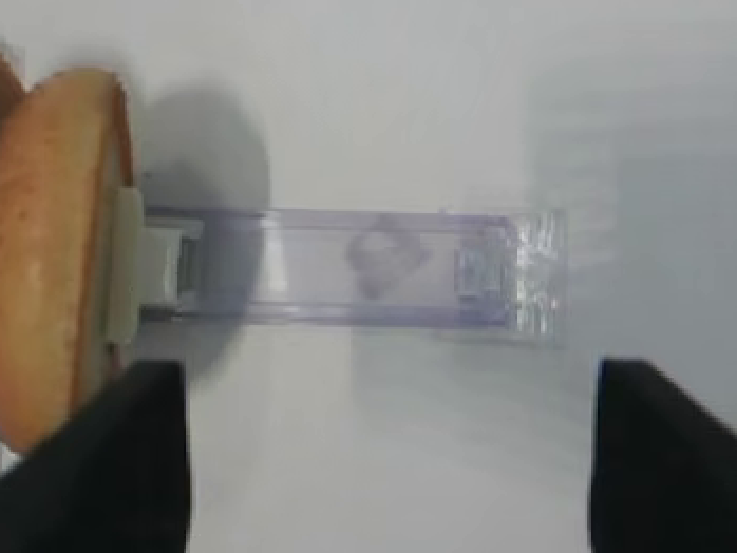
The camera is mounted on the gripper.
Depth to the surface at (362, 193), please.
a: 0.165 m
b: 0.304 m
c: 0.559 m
b: 0.304 m

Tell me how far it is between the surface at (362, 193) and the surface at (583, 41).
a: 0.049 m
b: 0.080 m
b: 0.080 m

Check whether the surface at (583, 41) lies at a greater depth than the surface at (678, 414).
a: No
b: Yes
b: Yes

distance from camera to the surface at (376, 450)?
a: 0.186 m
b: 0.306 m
b: 0.306 m

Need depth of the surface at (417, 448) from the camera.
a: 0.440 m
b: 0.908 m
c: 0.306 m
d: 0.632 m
c: 0.306 m

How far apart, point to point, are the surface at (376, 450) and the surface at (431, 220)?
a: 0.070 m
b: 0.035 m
a: 0.070 m

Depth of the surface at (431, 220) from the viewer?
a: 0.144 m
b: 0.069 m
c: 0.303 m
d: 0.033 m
c: 0.303 m

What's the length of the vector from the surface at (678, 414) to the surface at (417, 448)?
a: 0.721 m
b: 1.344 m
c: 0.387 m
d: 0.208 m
d: 0.208 m

